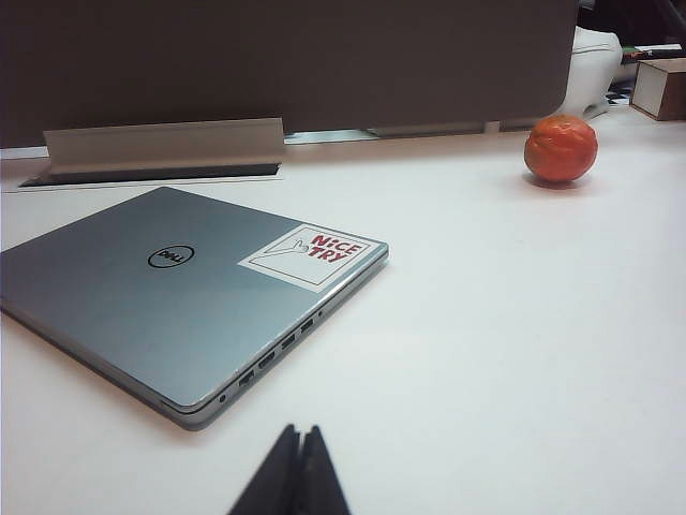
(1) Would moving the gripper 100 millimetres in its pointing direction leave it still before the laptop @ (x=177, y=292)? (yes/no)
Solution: Yes
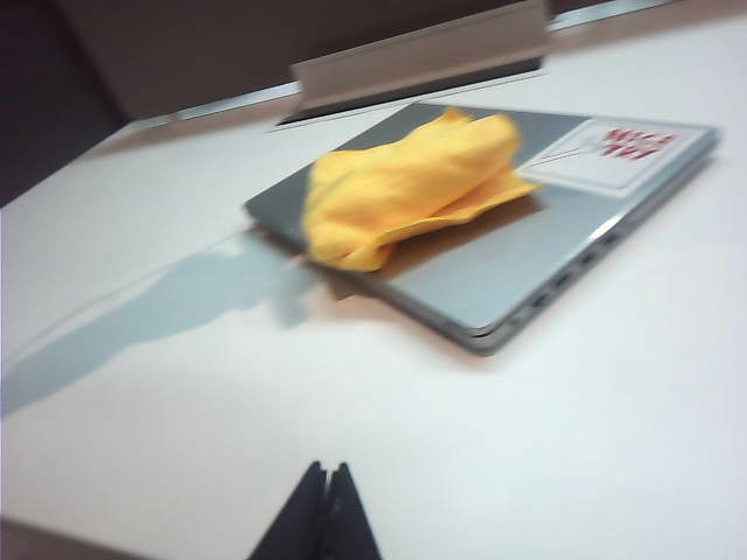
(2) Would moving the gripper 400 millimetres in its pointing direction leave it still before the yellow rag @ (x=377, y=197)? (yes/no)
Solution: No
